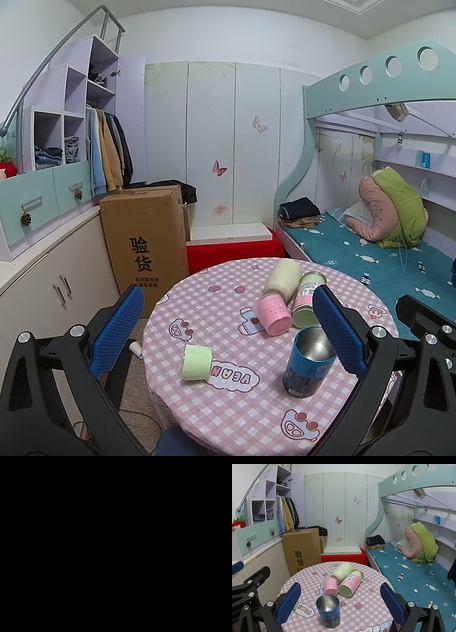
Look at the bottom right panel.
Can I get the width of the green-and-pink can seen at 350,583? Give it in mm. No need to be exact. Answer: 66 mm
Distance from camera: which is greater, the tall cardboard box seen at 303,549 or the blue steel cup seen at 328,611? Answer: the tall cardboard box
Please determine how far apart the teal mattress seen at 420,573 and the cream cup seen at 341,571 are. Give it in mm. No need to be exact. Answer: 1068 mm
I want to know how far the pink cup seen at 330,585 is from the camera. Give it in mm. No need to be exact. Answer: 393 mm
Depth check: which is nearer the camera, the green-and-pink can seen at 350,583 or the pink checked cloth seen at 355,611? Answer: the pink checked cloth
